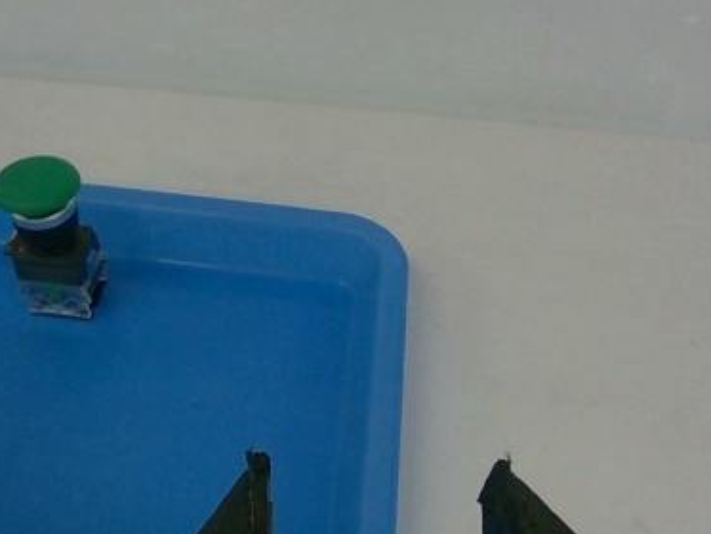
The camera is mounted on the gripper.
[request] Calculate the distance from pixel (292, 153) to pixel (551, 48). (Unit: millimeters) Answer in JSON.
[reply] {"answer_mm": 193}
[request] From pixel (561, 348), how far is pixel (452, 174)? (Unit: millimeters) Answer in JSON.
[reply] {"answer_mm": 147}
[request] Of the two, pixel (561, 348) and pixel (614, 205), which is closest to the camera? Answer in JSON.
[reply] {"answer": "pixel (561, 348)"}
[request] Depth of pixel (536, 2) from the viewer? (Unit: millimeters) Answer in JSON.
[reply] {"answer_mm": 525}
